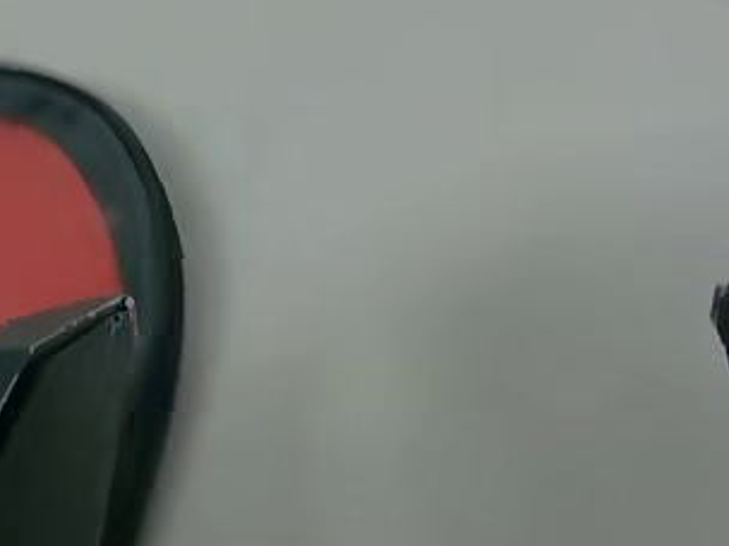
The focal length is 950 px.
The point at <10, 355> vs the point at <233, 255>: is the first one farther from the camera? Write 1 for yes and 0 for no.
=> 0
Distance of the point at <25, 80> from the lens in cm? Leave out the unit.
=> 23.7
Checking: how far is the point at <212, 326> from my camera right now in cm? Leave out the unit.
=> 20.2
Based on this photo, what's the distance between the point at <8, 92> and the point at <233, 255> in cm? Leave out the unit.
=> 7.8
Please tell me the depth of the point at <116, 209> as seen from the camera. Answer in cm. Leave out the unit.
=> 21.0
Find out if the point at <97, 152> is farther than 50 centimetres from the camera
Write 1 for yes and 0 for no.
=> 0
